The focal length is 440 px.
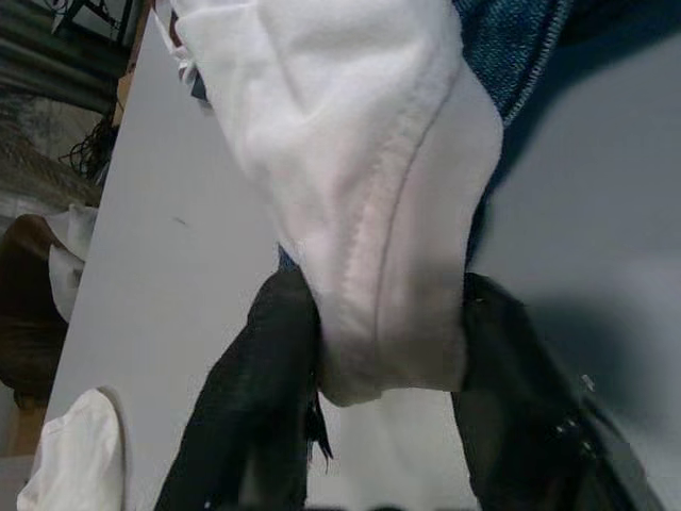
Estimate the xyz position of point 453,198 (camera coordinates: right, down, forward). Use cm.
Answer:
(1.8, -1.0, 7.1)

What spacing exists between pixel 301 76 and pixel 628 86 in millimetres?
76

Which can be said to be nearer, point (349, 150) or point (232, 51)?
point (349, 150)

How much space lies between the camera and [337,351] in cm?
7.6

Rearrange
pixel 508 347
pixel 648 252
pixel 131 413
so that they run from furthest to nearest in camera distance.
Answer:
pixel 131 413 → pixel 648 252 → pixel 508 347

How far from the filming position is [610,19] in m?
0.097

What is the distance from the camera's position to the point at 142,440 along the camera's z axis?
0.299m

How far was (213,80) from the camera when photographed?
108 mm

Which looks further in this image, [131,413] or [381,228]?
[131,413]

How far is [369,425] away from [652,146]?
0.110 m

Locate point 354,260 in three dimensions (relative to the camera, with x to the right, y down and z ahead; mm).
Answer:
(2, 0, 71)

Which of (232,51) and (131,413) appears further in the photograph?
(131,413)

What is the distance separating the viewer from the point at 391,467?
132 mm

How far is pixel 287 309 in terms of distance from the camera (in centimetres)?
7.2

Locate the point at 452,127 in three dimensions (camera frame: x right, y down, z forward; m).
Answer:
(0.018, -0.021, 0.069)

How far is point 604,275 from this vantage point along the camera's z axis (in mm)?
96

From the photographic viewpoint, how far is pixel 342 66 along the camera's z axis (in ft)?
0.241

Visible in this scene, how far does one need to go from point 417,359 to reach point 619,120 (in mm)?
74

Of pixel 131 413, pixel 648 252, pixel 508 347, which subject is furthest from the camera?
pixel 131 413

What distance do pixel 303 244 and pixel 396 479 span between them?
91 mm

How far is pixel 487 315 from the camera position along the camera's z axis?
0.226 ft

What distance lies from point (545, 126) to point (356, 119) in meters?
0.065
